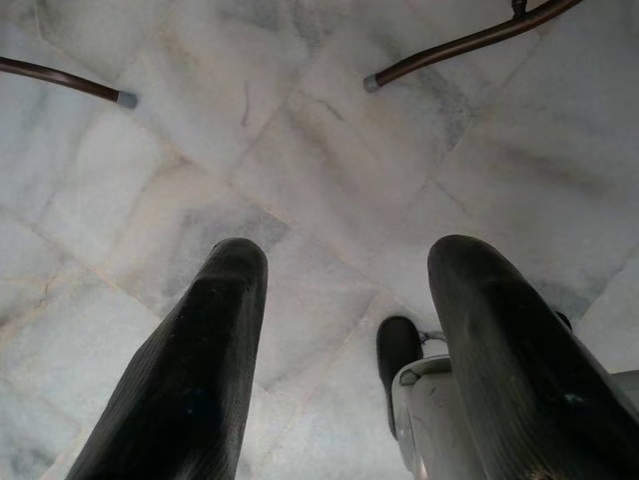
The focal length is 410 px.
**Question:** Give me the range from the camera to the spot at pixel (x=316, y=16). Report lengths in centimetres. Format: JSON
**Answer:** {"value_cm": 69.9}

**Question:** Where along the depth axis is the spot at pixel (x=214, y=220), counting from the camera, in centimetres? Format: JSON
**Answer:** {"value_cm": 68.9}

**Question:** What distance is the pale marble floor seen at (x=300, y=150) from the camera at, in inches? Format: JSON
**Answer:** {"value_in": 27.0}

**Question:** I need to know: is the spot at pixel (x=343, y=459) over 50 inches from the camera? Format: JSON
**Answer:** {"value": false}

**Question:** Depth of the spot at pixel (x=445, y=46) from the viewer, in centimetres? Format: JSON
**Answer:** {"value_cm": 57.1}

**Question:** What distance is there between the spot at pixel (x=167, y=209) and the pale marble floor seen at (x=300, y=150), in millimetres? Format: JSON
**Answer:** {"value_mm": 249}

